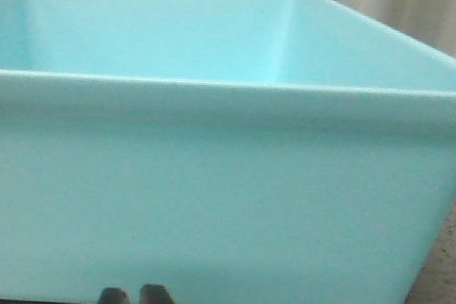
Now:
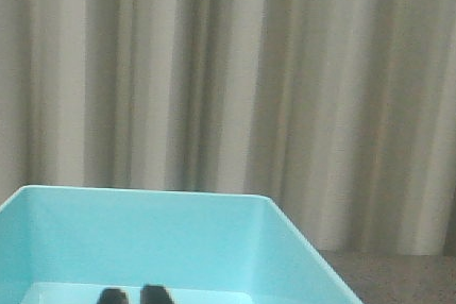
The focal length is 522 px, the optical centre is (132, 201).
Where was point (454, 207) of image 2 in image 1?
out of view
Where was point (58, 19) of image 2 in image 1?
out of view
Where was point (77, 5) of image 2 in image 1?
out of view
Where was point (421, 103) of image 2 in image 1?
out of view
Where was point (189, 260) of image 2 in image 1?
[206, 64]
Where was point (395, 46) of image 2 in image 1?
out of view
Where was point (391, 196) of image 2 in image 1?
[431, 9]
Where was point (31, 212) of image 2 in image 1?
[28, 5]
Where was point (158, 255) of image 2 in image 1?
[171, 58]
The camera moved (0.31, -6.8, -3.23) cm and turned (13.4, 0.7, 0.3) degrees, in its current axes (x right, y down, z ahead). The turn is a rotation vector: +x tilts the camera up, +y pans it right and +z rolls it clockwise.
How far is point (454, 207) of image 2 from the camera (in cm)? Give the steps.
In image 1: out of view, so can't triangulate
Depth ≈ 66.9 cm
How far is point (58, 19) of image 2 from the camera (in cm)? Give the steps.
In image 1: out of view, so can't triangulate
Depth ≈ 63.2 cm
